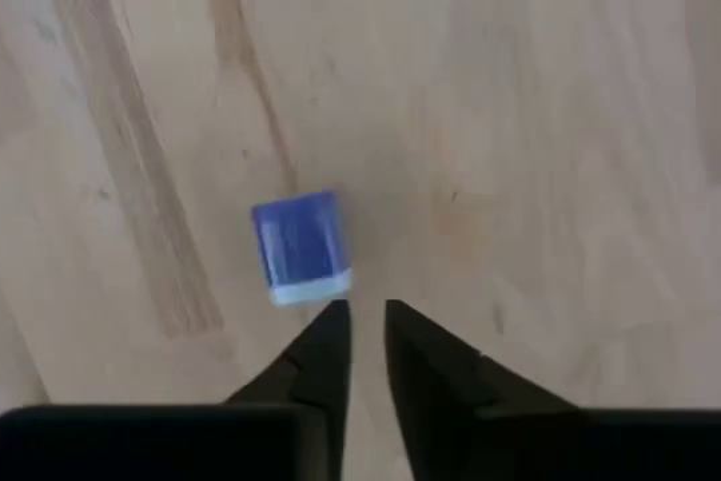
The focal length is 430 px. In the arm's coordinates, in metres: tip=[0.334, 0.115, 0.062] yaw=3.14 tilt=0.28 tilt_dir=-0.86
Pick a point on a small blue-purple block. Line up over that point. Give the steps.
Small blue-purple block: at (302, 249)
Spot straight below the gripper: (379, 268)
Error right in the picture ≈ -0.022 m
Error up in the picture ≈ 0.012 m
Picture right, in the arm's axes = (cos(yaw), sin(yaw)) = (cos(3.14), sin(3.14)) = (-1.000, 0.002)
Picture up, in the arm's axes = (-sin(yaw), cos(yaw)) = (-0.002, -1.000)
Move = error right * picture right + error up * picture up = -0.022 * (-1.000, 0.002) + 0.012 * (-0.002, -1.000) = (0.022, -0.012) m
New position = tip + move = (0.334, 0.115) + (0.022, -0.012) = (0.356, 0.103) m
Distance to move = sqrt(0.022^2 + (-0.012)^2) = 0.025 m
Already lined up (within 0.02 m)? 0.025 >= 0.02, so no
